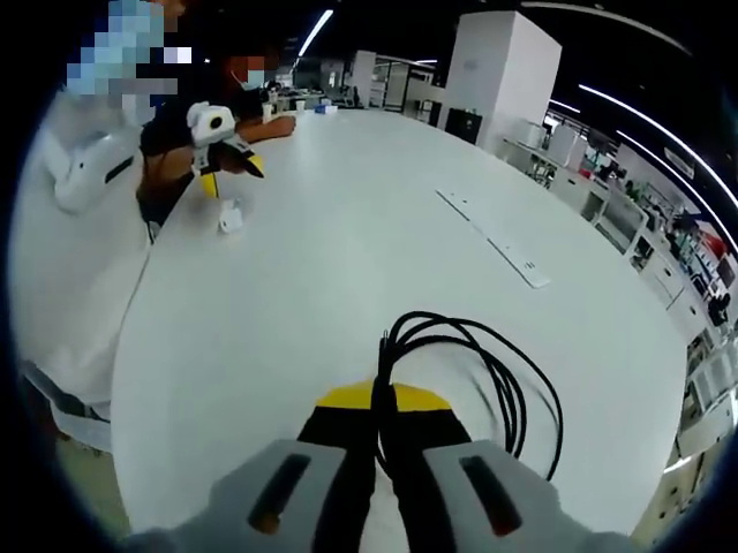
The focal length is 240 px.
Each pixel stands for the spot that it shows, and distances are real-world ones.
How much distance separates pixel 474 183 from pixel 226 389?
672 millimetres

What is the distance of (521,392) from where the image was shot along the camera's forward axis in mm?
193

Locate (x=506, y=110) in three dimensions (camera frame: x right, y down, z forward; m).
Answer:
(1.469, -2.035, 2.097)

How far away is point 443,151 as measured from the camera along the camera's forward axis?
82.2 centimetres

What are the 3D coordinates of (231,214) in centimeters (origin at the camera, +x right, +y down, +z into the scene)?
(-22.7, -9.7, 30.2)

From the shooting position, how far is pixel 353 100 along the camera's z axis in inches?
189.80

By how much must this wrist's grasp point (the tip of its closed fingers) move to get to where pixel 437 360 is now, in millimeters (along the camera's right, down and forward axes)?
(40, 21, 92)

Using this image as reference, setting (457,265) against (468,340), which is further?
(457,265)

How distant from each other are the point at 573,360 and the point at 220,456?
15.33 inches

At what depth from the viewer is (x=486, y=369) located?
0.216m

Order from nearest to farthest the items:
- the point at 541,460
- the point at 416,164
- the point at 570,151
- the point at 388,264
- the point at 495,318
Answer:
the point at 541,460 < the point at 495,318 < the point at 388,264 < the point at 416,164 < the point at 570,151

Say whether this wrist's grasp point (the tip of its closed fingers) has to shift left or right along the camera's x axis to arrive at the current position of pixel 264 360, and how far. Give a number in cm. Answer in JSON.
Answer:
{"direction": "left", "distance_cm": 12.0}

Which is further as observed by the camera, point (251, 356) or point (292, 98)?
point (292, 98)

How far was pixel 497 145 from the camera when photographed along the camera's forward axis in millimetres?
2416

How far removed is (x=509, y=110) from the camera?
82.59 inches

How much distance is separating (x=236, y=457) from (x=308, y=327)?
0.472ft

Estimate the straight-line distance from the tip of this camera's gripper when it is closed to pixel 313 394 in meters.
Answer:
0.096

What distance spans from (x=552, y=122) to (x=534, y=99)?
3.175 m

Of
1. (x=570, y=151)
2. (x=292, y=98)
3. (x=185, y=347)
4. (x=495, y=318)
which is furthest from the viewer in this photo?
(x=292, y=98)

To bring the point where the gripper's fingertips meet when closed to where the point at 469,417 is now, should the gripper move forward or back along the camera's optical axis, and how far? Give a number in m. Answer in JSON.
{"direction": "forward", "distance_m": 0.052}

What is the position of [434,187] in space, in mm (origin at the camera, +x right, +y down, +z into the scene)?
(116, -214, 523)

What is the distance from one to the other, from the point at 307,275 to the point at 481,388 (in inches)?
8.85

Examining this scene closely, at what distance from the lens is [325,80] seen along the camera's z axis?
4.545 meters

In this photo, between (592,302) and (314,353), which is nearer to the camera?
(314,353)

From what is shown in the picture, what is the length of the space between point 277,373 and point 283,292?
3.82 inches

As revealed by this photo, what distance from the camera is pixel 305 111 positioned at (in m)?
1.531

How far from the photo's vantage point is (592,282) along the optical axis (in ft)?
1.166
